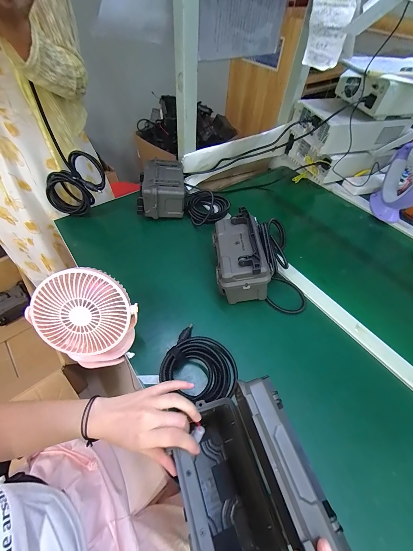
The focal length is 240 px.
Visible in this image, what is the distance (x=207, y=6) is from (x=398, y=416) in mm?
905

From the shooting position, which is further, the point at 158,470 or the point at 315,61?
the point at 158,470

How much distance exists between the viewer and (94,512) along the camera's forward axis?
15.99 inches

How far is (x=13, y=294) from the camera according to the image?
1221 mm

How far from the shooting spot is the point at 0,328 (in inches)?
47.03

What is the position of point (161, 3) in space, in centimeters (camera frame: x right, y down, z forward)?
(-10.7, -65.3, 57.3)

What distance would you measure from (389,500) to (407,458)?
0.236ft

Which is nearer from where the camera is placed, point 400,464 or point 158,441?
point 158,441

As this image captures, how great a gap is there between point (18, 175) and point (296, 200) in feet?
2.889

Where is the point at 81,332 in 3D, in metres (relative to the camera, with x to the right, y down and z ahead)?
(-0.206, 0.094, 0.396)

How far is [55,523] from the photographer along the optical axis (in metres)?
0.345

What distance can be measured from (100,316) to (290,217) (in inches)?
31.85

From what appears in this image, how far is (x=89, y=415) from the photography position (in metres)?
0.331

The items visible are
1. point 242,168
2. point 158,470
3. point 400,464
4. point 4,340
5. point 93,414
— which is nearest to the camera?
point 93,414

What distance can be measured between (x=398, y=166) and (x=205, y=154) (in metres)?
0.617

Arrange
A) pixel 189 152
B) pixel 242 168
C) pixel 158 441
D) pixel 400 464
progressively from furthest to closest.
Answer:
pixel 242 168 → pixel 189 152 → pixel 400 464 → pixel 158 441

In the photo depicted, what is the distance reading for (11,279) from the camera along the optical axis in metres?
1.221

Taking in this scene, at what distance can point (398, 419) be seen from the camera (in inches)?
16.50

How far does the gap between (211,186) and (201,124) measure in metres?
0.970

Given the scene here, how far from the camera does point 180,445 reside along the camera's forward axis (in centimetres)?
29.6

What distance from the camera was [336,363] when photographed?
0.476m

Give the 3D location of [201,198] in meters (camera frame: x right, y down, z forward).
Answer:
(-0.016, -0.234, 0.723)
